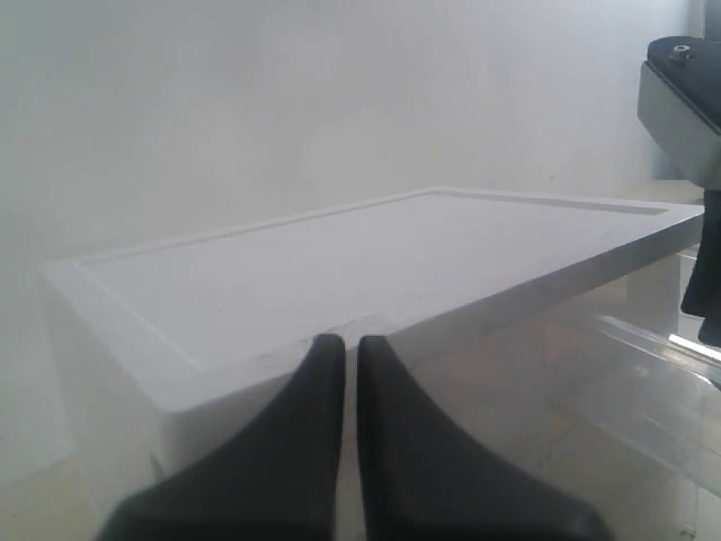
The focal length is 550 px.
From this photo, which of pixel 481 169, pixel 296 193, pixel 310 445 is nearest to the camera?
pixel 310 445

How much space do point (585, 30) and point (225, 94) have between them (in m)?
0.907

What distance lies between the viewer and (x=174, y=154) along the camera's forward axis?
56.9 centimetres

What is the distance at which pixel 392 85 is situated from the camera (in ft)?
2.557

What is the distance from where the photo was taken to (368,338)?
11.1 centimetres

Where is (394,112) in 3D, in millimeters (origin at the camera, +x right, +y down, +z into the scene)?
(52, -190, 791)

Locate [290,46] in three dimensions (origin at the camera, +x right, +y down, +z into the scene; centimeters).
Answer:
(-7.9, -23.2, 64.9)

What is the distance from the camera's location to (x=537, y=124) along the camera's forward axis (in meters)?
1.089

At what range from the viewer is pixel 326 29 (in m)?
0.684

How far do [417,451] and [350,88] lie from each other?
696 millimetres

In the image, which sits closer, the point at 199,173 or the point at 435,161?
the point at 199,173

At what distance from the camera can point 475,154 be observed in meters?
0.954

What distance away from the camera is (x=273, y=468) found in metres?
0.065

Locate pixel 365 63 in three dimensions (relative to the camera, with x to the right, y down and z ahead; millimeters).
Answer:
(10, -241, 737)

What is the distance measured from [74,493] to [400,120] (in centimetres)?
59.5

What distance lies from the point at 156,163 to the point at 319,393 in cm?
51.9

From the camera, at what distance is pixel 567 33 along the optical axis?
1.131m

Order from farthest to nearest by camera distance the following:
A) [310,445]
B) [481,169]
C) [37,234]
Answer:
[481,169], [37,234], [310,445]

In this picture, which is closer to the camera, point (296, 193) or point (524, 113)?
point (296, 193)

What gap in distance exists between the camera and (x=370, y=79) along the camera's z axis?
2.453 feet

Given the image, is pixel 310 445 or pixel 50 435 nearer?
pixel 310 445

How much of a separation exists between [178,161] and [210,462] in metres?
0.545

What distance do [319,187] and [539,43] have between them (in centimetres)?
60.8
